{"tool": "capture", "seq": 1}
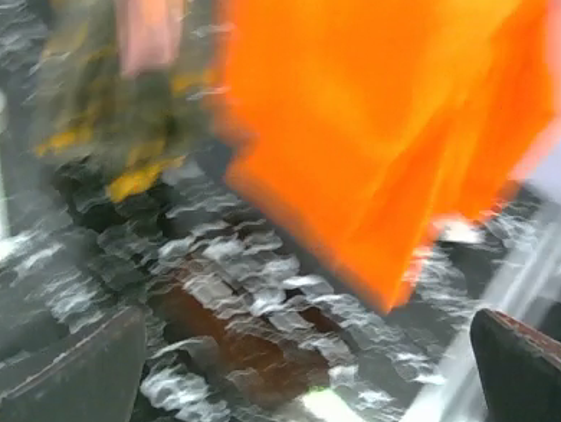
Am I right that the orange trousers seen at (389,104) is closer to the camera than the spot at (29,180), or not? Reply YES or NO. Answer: YES
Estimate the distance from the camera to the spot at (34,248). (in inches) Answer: Somewhere near 21.3 inches.
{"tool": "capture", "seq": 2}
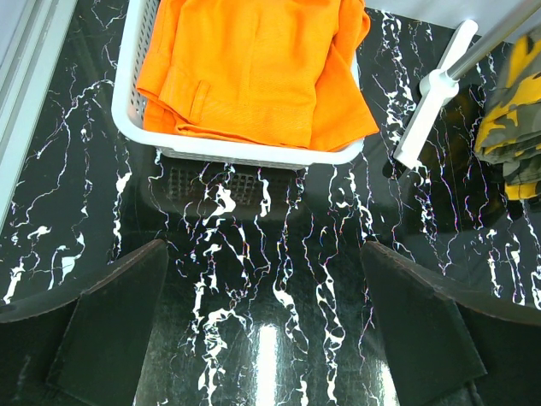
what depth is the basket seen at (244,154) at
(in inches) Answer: I'd say 13.4 inches.
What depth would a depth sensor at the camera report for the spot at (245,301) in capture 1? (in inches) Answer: Depth: 22.1 inches.
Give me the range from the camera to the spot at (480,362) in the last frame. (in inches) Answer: I'd estimate 2.7 inches.
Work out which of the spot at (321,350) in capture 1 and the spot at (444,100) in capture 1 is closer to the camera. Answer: the spot at (444,100) in capture 1
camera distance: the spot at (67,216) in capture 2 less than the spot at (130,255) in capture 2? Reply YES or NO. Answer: NO
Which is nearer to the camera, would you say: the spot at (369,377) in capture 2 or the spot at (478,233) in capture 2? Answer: The spot at (369,377) in capture 2 is the nearer one.
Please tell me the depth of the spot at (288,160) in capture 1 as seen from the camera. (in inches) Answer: Maybe 19.5 inches.
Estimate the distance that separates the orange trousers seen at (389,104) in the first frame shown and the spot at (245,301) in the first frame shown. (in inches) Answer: Somewhere around 10.1 inches.
